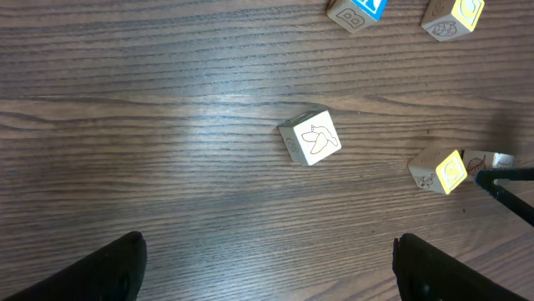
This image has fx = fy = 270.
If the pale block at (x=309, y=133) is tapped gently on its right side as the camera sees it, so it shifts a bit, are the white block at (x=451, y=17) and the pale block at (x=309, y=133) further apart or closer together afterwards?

further apart

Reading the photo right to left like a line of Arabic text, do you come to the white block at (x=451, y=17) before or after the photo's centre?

before

